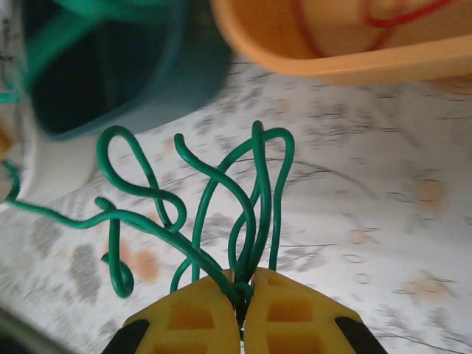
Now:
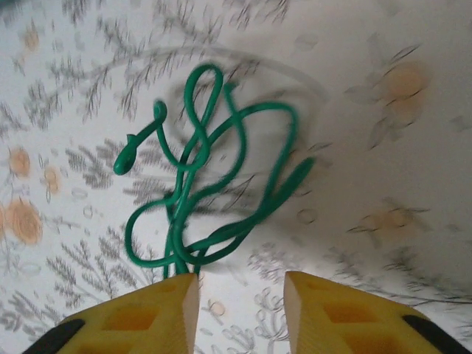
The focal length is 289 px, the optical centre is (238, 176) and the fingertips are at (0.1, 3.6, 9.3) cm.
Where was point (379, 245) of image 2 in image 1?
[419, 306]
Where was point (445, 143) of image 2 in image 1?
[460, 234]
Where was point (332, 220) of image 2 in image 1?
[381, 283]
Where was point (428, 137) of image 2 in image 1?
[448, 229]
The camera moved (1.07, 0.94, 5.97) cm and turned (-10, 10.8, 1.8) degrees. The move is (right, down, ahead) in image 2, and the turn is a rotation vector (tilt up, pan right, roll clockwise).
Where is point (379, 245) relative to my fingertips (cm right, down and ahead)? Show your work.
Match in image 1: (419, 306)
Lens distortion: small
Corrected for the turn = (419, 306) rotated by (10, -10.8, -1.8) degrees = (346, 237)
Disparity in x = 346 - 379 = -33 px
Pixels from centre = 346 - 238 = 108 px
Depth = (focal length * move right - pixels from centre * move ahead) / disparity = (289 * 1.07 - 108 * 5.97) / (-33) = (309.23 - 644.76) / (-33) = -335.53 / (-33) = 10.2 cm
Right of the camera = (x - centre x) * depth / focal length = (379 - 238) * 10.2 / 289 = 5.0 cm
Down from the camera = (y - centre y) * depth / focal length = (245 - 176) * 10.2 / 289 = 2.4 cm
Offset = (right, down, depth) - fingertips = (5.0, 2.4, 10.2) - (0.1, 3.6, 9.3) = (4.9, -1.2, 0.9) cm
Between the fingers? maybe
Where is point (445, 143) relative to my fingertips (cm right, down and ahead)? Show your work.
Match in image 1: (460, 234)
Lens distortion: small
Corrected for the turn = (460, 234) rotated by (10, -10.8, -1.8) degrees = (382, 174)
Disparity in x = 382 - 445 = -63 px
Pixels from centre = 382 - 238 = 144 px
Depth = (focal length * move right - pixels from centre * move ahead) / disparity = (289 * 1.07 - 144 * 5.97) / (-63) = (309.23 - 859.68) / (-63) = -550.45 / (-63) = 8.7 cm
Right of the camera = (x - centre x) * depth / focal length = (445 - 238) * 8.7 / 289 = 6.2 cm
Down from the camera = (y - centre y) * depth / focal length = (143 - 176) * 8.7 / 289 = -1.0 cm
Offset = (right, down, depth) - fingertips = (6.2, -1.0, 8.7) - (0.1, 3.6, 9.3) = (6.1, -4.6, -0.6) cm
Between the fingers? no
